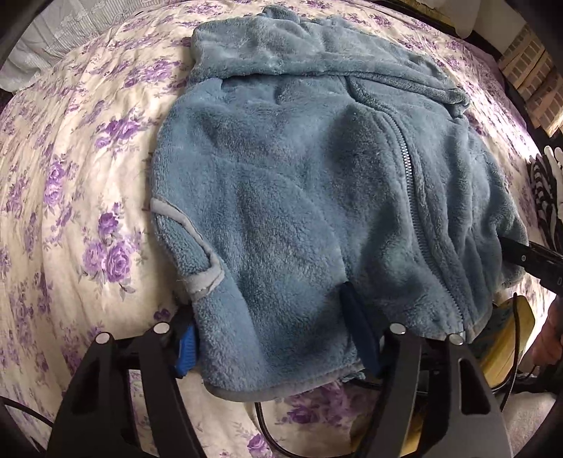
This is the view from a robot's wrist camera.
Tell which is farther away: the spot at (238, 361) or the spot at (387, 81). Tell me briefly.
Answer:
I'd go with the spot at (387, 81).
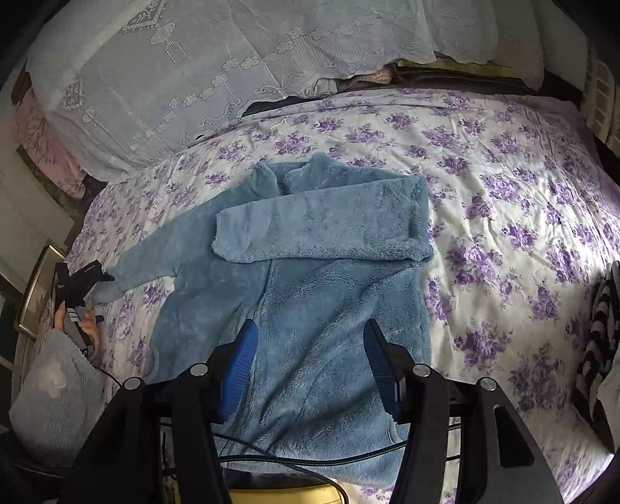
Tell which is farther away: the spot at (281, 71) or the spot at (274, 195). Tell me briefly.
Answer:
I'd go with the spot at (281, 71).
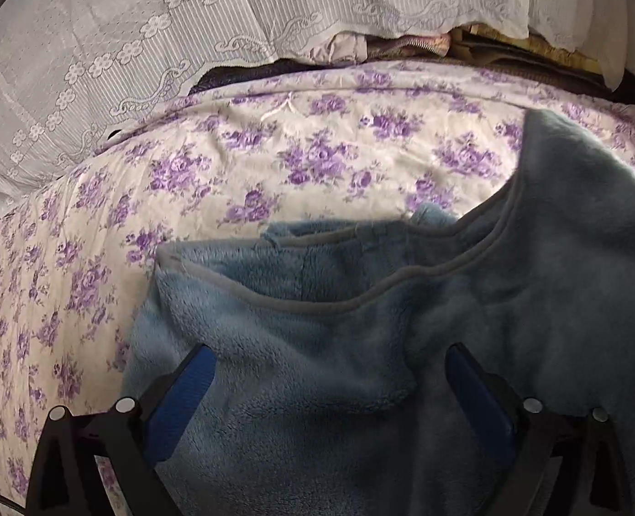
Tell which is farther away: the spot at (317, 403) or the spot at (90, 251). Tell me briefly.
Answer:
I'd go with the spot at (90, 251).
